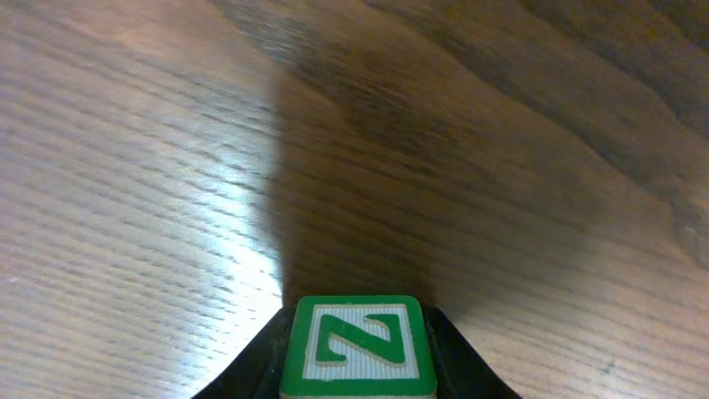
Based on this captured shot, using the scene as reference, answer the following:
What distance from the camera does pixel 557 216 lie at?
0.272 ft

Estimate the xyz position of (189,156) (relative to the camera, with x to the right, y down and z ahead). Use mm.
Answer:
(-37, -9, 79)

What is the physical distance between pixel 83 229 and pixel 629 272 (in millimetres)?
134

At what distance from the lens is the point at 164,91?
0.240 ft

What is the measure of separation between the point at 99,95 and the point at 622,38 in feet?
0.34

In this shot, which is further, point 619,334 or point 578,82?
point 619,334

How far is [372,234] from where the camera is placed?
0.09 metres

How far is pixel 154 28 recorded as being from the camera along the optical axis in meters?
0.07

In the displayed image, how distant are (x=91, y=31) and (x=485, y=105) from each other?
7.9cm

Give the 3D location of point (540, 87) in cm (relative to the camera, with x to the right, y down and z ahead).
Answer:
(3.7, -2.3, 7.2)

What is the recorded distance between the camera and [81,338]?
0.10m

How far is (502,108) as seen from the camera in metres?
0.07

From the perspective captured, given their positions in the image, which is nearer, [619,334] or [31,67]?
[31,67]

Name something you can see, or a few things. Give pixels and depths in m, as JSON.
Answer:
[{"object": "tabletop", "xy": [132, 166], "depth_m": 0.079}]

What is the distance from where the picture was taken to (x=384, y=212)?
0.08 metres

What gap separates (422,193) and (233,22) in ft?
0.17

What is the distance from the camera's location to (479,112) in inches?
2.92
